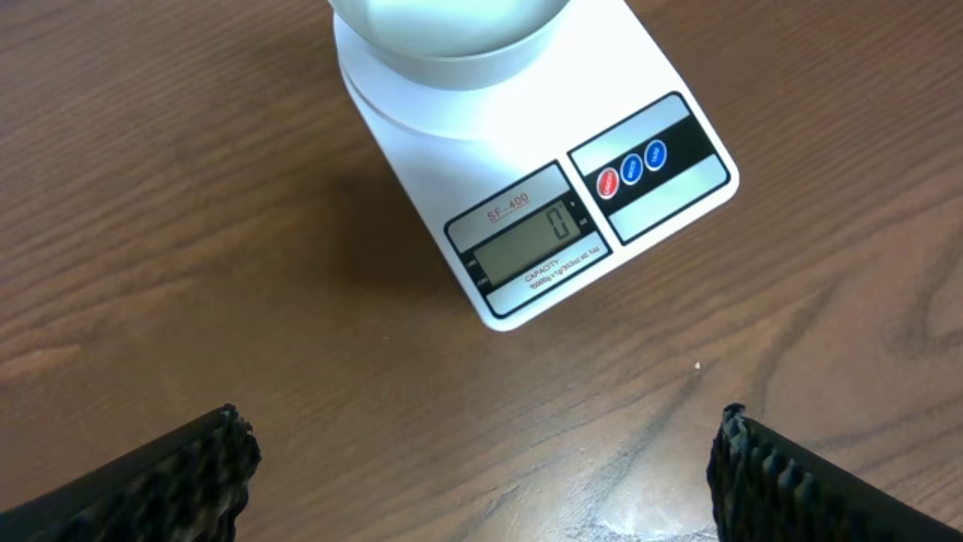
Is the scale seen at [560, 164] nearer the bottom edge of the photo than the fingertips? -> No
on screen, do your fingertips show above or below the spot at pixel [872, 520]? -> Above
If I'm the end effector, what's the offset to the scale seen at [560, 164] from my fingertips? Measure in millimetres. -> Right 38mm, up 12mm, forward 174mm
